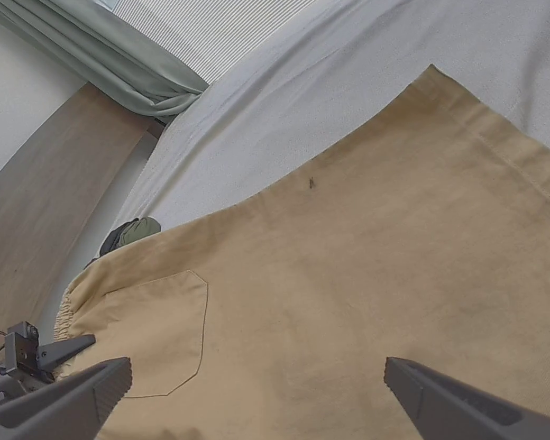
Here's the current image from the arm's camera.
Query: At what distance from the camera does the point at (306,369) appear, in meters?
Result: ~0.153 meters.
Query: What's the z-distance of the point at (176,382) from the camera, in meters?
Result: ~0.193 meters.
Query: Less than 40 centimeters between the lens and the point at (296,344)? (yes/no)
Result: Yes.
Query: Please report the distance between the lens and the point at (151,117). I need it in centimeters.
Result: ~129.3 centimeters.
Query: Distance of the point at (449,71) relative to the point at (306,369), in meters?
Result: ~0.265 meters.
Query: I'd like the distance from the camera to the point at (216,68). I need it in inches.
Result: ~48.2 inches.
